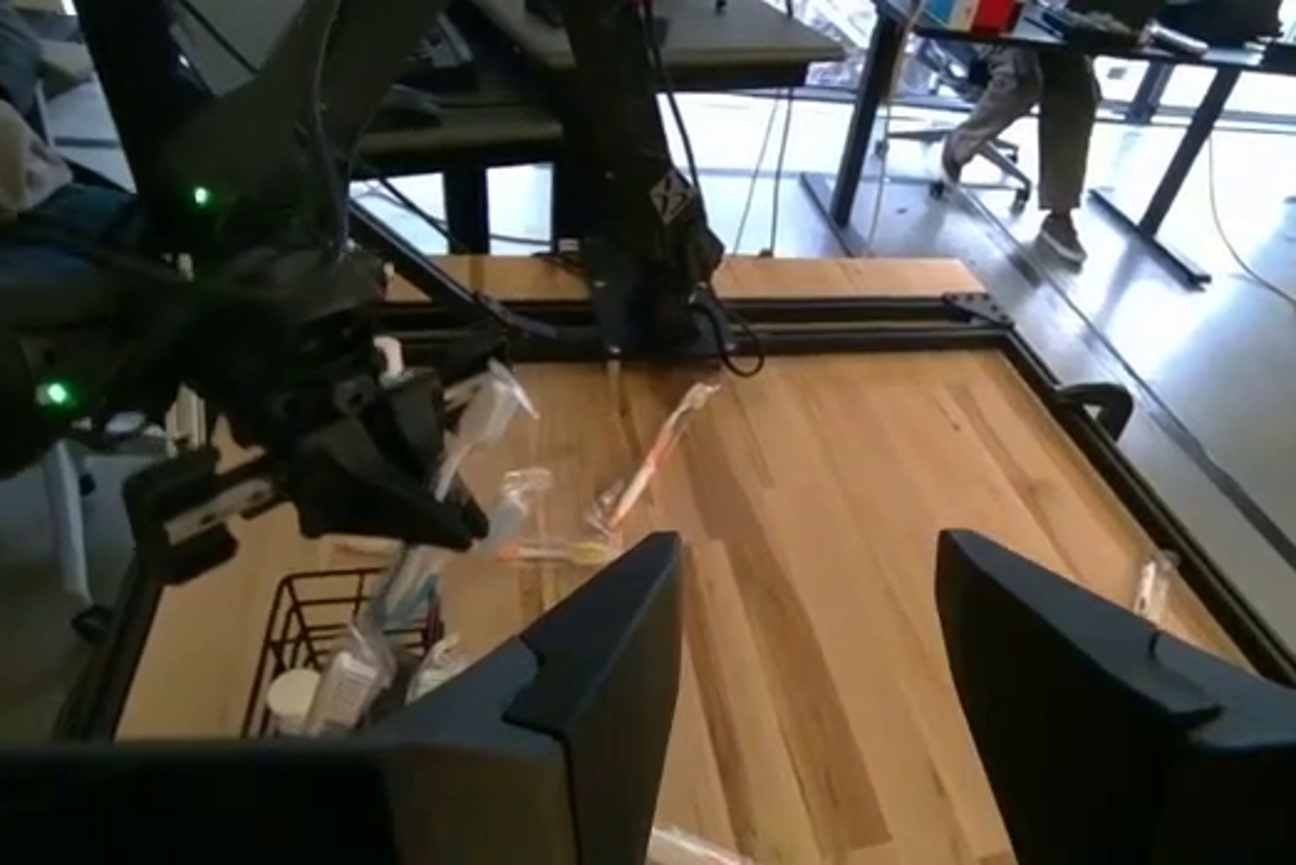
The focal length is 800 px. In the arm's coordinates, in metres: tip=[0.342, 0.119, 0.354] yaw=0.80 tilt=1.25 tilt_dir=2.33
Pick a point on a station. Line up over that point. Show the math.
Station: pixel (363, 645)
Going straight down, the gripper lands: below the picture
Error right in the picture ≈ -0.137 m
Error up in the picture ≈ 0.107 m
Picture right, in the arm's axes = (cos(yaw), sin(yaw)) = (cos(0.80), sin(0.80)) = (0.697, 0.717)
Picture up, in the arm's axes = (-sin(yaw), cos(yaw)) = (-0.717, 0.697)
Move = error right * picture right + error up * picture up = -0.137 * (0.697, 0.717) + 0.107 * (-0.717, 0.697) = (-0.172, -0.024) m
Target = tip + move = (0.342, 0.119) + (-0.172, -0.024) = (0.170, 0.095) m
Distance to move = sqrt((-0.172)^2 + (-0.024)^2) = 0.174 m
Lined up before moving (within 0.02 m)? 0.174 >= 0.02, so no
